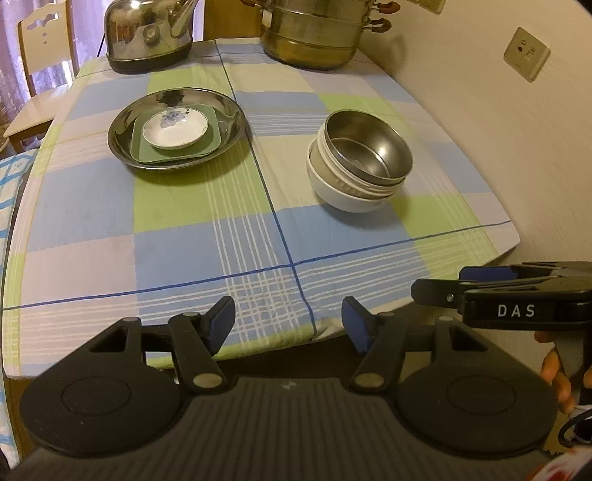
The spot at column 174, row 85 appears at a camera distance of 18.4 inches.
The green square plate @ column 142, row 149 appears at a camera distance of 13.9 inches.
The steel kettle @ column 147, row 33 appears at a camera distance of 16.3 inches.
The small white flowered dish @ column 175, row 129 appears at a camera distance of 15.1 inches.
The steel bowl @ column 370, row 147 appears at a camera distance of 13.6 inches.
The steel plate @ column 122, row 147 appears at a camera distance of 12.8 inches.
